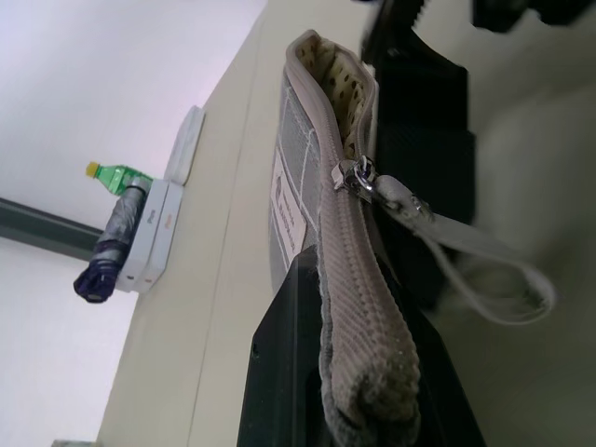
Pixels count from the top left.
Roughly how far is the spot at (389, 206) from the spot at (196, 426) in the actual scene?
Straight line: 26.1 cm.
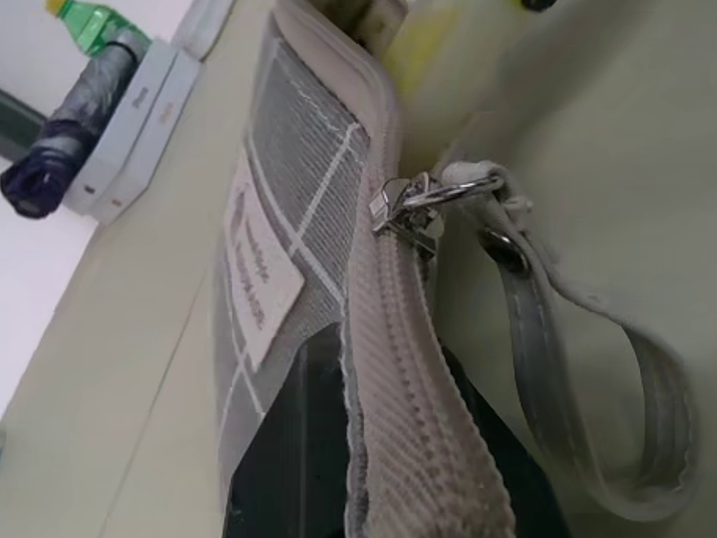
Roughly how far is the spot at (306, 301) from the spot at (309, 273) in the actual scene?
Straight line: 0.5 cm.
